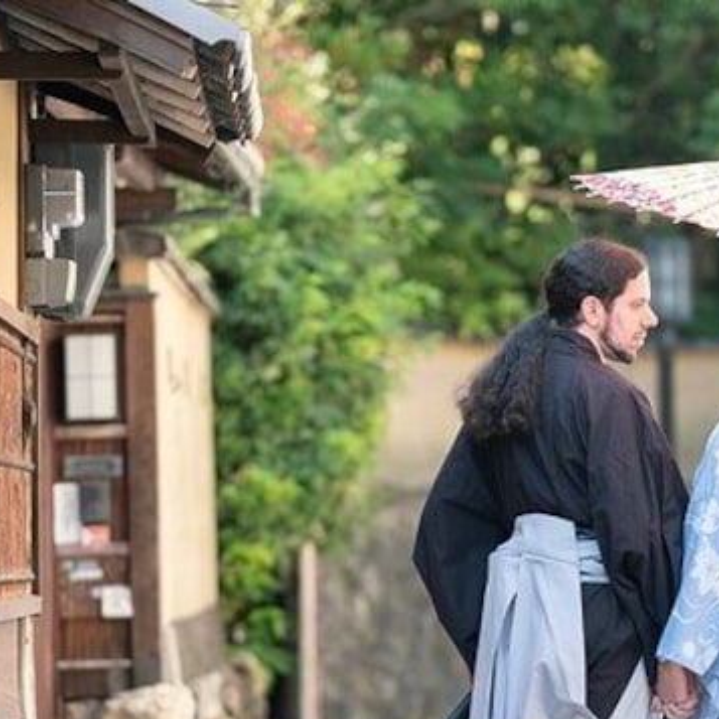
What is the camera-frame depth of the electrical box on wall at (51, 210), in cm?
1119.5
